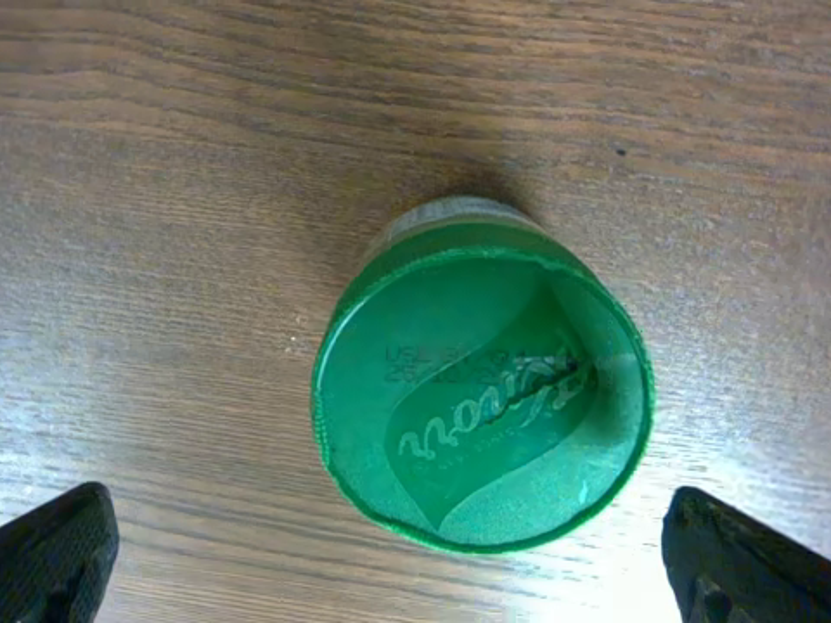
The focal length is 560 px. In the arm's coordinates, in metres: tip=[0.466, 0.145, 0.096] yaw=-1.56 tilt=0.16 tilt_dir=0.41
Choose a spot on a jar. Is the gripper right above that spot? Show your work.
Jar: at (482, 402)
Where the gripper would land: (392, 455)
Offset right in the picture ≈ 0.018 m
Offset up in the picture ≈ 0.012 m
Picture right, in the arm's axes = (cos(yaw), sin(yaw)) = (cos(-1.56), sin(-1.56)) = (0.011, -1.000)
Picture up, in the arm's axes = (-sin(yaw), cos(yaw)) = (1.000, 0.011)
Move = offset right × picture right + offset up × picture up = 0.018 × (0.011, -1.000) + 0.012 × (1.000, 0.011) = (0.012, -0.018) m
Goal = tip + move = (0.466, 0.145) + (0.012, -0.018) = (0.478, 0.127) m
Distance to move = √(0.012² + (-0.018)²) = 0.022 m
Lined up (within 0.02 m)? 0.022 ≥ 0.02, so no
